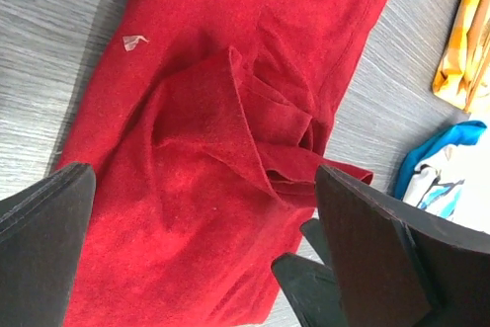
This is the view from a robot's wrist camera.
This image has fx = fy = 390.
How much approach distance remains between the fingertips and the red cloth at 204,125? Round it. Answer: Approx. 0.04 m
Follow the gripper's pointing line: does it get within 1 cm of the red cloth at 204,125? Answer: No
